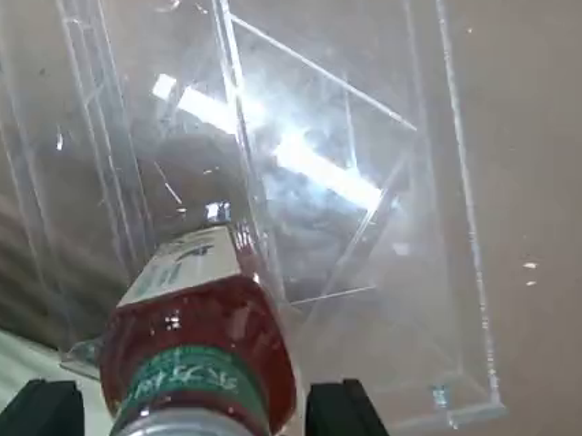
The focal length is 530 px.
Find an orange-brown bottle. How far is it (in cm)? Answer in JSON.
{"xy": [193, 341], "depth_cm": 14.9}
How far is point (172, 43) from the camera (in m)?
0.349
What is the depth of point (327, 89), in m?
0.355
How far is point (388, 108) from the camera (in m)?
0.357
